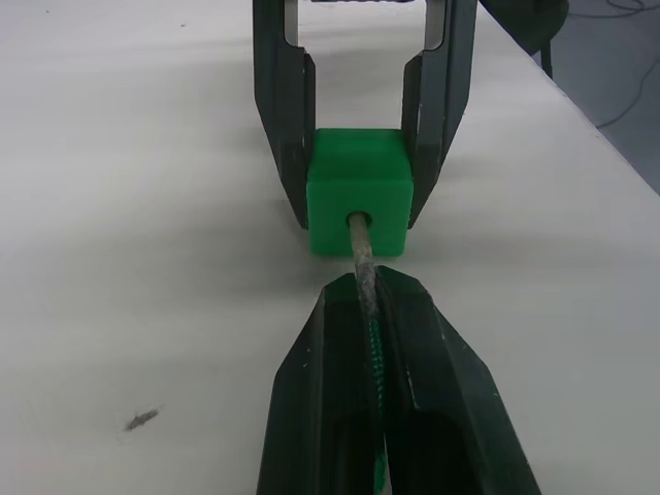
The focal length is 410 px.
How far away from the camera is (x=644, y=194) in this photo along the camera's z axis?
14.1cm

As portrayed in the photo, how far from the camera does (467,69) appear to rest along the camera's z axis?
104 mm

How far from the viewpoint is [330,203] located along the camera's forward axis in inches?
4.32

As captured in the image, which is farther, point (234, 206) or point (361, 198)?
point (234, 206)

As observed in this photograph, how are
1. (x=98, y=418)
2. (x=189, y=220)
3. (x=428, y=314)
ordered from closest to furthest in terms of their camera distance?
(x=428, y=314), (x=98, y=418), (x=189, y=220)

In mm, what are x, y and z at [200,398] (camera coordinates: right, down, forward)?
(-31, 37, 99)

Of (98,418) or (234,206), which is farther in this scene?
(234,206)

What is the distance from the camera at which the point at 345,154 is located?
11.1cm

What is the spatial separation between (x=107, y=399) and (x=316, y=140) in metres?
0.087

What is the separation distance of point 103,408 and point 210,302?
36 mm

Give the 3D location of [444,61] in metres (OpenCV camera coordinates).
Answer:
(0.029, -0.047, 0.102)

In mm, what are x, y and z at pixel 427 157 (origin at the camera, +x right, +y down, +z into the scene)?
(27, -25, 111)

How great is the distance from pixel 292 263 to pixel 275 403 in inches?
2.42

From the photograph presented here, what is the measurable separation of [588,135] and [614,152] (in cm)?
1.3

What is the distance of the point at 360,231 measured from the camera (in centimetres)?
10.9

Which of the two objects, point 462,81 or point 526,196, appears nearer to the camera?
point 462,81

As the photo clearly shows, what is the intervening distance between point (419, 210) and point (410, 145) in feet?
0.063

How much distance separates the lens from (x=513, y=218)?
0.134 meters

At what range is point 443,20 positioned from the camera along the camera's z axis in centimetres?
9.9

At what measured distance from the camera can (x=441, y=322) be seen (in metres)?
0.073

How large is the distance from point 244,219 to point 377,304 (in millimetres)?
70

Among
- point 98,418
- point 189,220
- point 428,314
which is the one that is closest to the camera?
point 428,314

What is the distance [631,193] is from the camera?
0.466 feet
